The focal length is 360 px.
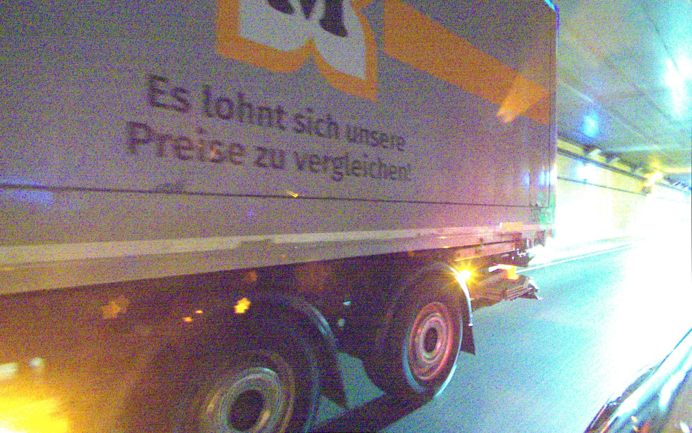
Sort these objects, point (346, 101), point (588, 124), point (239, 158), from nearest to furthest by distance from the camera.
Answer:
point (239, 158) → point (346, 101) → point (588, 124)

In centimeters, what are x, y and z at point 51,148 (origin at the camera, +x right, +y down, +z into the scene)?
(-101, -21, 124)

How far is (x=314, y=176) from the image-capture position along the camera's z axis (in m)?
1.91

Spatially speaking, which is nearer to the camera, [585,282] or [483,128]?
[483,128]

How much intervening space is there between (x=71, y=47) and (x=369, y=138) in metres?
1.45

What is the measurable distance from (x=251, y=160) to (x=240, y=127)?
0.15 metres

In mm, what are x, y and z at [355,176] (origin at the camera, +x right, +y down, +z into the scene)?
(84, -205, 2144)

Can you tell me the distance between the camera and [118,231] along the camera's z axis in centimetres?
139

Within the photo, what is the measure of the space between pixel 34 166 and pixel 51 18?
48cm

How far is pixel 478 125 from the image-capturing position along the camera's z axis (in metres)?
3.19

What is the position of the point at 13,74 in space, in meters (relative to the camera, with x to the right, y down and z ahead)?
(-1.09, -0.44, 1.18)

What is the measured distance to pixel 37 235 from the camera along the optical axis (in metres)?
1.24

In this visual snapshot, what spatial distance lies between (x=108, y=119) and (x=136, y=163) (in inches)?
6.7

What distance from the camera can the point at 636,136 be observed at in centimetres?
1523

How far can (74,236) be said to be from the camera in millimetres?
1282

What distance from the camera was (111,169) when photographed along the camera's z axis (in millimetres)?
1299

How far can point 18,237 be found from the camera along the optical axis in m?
1.21

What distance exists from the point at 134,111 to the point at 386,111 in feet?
5.05

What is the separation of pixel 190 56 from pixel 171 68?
0.14 metres

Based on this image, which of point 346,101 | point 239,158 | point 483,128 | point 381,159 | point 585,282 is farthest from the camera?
point 585,282

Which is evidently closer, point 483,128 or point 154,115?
point 154,115

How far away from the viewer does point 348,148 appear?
208cm

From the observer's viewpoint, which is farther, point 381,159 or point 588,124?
point 588,124
